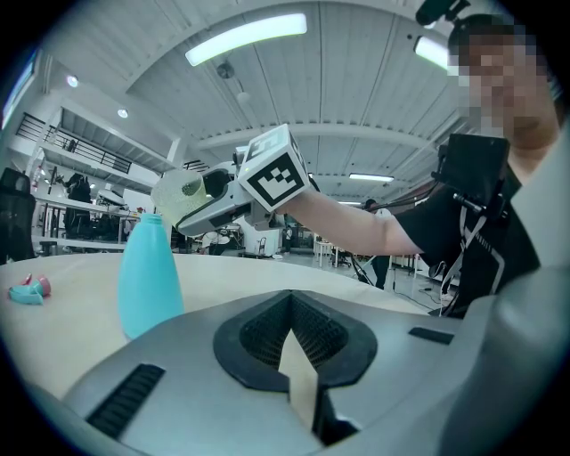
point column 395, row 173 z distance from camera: 3.10 m
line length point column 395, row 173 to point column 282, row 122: 3.37 m
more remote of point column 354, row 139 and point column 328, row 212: Point column 354, row 139
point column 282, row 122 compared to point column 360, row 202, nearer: Point column 282, row 122
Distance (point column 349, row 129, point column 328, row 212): 2.58 m
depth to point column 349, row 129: 1.92 m
